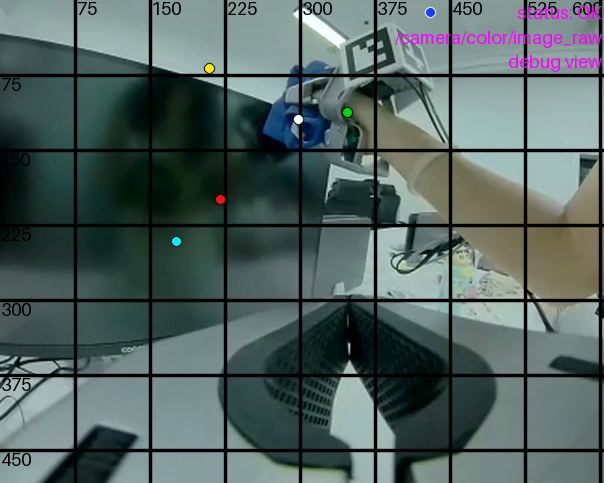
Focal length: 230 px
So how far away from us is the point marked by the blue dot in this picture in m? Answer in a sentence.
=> The point marked by the blue dot appears at a camera distance of 1.558 m.
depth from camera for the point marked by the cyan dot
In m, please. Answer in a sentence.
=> From the lens, the point marked by the cyan dot is about 0.283 m away.
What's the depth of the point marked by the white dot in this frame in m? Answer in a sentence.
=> From the lens, the point marked by the white dot is about 0.273 m away.
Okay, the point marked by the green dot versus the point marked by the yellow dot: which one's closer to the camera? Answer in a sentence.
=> Between the point marked by the green dot and the point marked by the yellow dot, the one that comes first in depth is the point marked by the green dot.
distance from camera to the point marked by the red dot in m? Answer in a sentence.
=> From where the picture was taken, the point marked by the red dot is about 0.301 m away.
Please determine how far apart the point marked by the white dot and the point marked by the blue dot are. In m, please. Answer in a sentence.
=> The Euclidean distance from the point marked by the white dot to the point marked by the blue dot measures 3.218 m.
